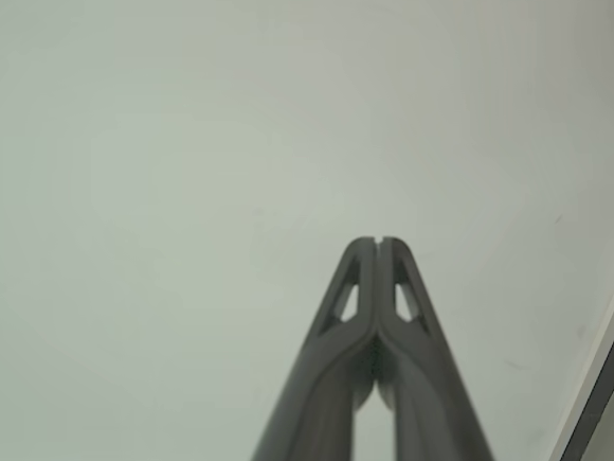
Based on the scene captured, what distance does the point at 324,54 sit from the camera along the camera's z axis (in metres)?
0.585

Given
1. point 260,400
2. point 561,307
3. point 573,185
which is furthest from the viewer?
point 260,400

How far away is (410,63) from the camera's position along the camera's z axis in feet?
1.903

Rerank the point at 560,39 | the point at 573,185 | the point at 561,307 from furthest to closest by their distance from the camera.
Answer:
the point at 561,307, the point at 573,185, the point at 560,39

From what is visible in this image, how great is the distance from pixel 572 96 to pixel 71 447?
39.00 inches

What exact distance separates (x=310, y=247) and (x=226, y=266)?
4.84 inches

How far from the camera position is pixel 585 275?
0.710 m

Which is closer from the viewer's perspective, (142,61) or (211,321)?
(142,61)

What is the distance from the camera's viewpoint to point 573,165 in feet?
2.050

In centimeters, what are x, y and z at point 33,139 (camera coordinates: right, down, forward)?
(-32.6, -11.0, 66.9)

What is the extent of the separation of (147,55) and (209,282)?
1.036ft

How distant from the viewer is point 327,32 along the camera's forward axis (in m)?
0.572

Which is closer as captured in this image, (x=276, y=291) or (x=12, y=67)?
(x=12, y=67)

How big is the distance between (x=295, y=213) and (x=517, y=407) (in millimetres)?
532

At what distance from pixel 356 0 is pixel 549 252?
43.0 cm

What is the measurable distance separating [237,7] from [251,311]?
421 mm

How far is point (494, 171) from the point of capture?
2.098 ft

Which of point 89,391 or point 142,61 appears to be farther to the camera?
point 89,391

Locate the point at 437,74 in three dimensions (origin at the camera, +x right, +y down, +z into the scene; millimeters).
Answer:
(151, -182, 583)

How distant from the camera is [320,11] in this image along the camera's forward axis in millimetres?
561

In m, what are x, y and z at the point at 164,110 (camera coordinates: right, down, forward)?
(-0.166, -0.142, 0.638)

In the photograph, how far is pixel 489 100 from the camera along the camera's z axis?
592 mm

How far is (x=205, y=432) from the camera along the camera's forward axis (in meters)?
0.939
